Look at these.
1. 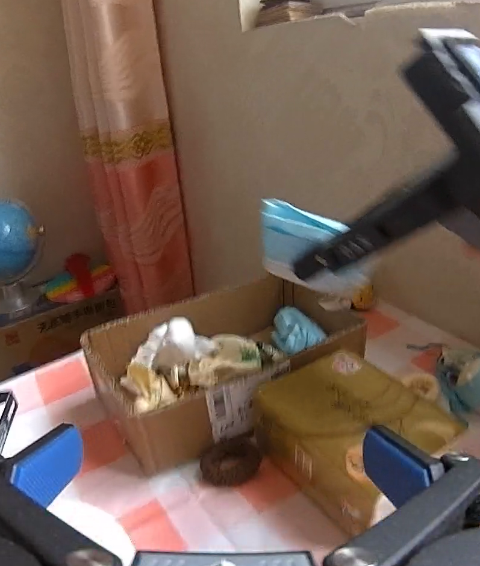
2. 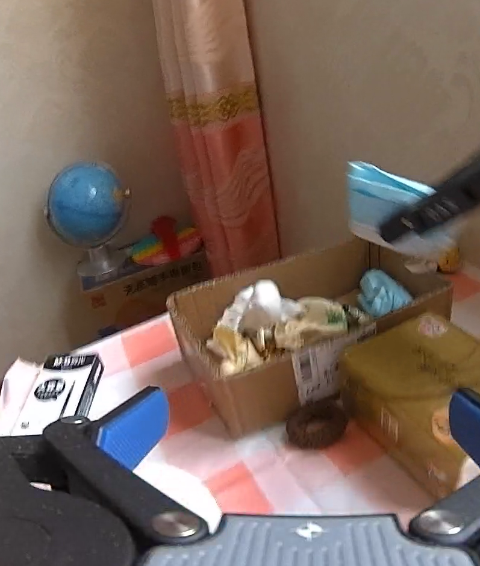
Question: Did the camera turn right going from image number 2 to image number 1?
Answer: yes

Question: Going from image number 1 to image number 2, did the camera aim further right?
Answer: no

